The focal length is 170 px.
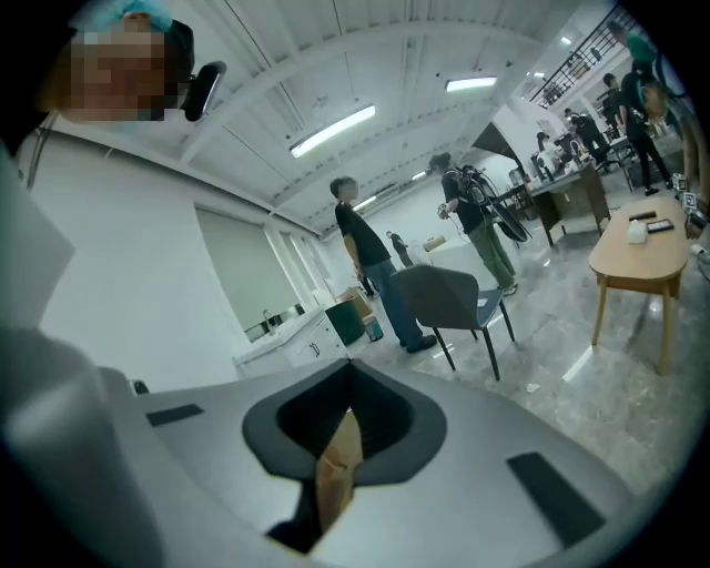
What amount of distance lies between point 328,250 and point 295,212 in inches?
69.38

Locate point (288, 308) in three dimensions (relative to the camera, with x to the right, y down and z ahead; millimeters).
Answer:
(-982, 493, 2473)

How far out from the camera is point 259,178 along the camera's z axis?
2.194 m

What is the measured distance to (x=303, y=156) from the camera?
2.294 metres

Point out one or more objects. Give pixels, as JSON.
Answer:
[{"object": "book", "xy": [335, 478]}]

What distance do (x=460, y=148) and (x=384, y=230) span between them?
3494 millimetres

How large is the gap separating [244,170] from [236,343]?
2.249 meters

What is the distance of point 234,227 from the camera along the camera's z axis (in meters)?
2.114

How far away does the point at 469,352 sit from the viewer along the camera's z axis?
103.8 cm

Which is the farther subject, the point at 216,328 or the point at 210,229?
the point at 210,229

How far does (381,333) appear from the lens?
86.21 inches

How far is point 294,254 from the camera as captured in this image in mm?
3726

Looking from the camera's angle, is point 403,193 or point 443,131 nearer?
point 443,131

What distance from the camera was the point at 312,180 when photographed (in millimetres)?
2796

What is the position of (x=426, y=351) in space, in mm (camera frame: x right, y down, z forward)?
(672, 673, 1377)

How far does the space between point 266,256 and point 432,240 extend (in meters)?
4.620

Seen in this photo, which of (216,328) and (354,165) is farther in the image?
(354,165)

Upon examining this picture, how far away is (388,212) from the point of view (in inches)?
198.16
